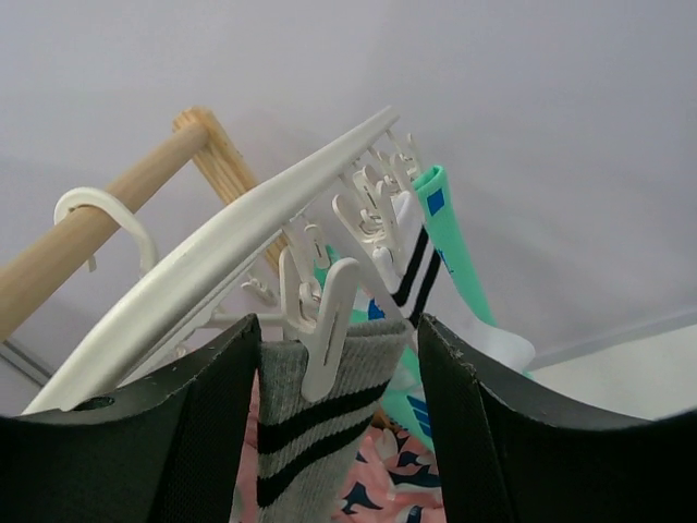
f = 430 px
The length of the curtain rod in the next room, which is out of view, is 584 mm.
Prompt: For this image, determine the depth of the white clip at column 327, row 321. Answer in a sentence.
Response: That's 5.6in.

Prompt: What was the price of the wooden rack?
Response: The photo cannot show its price.

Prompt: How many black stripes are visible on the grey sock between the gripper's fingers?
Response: There are two black stripes on the grey sock.

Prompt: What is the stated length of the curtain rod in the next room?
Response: The stated length of the curtain rod is 584 mm.

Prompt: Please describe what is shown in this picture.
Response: A black gripper is positioned around a grey striped sock that hangs, along with other socks, from a white plastic clip hanger beside a wooden rail.

